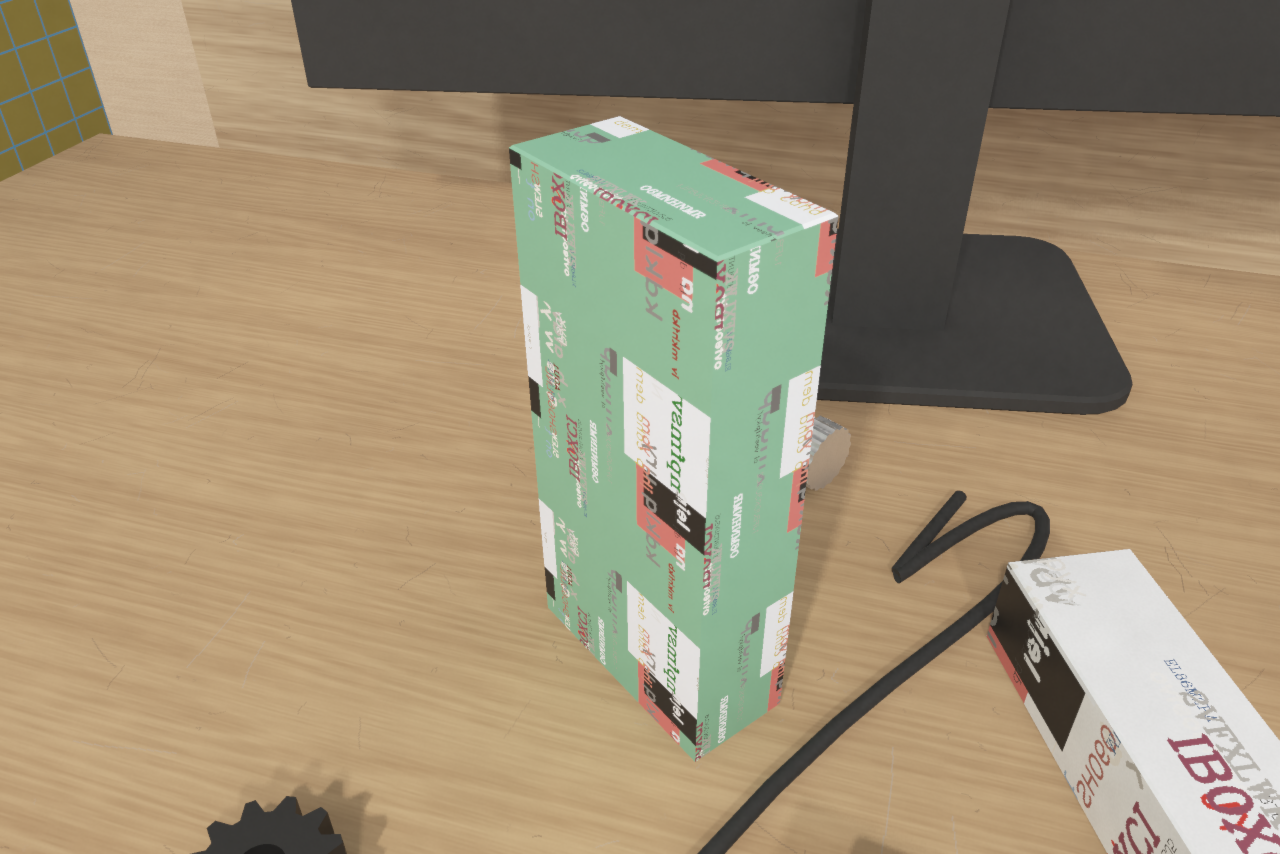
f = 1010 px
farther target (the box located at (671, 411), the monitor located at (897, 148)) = monitor
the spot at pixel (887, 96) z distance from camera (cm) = 43.7
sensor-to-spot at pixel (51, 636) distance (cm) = 35.6
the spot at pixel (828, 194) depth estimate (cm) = 77.1
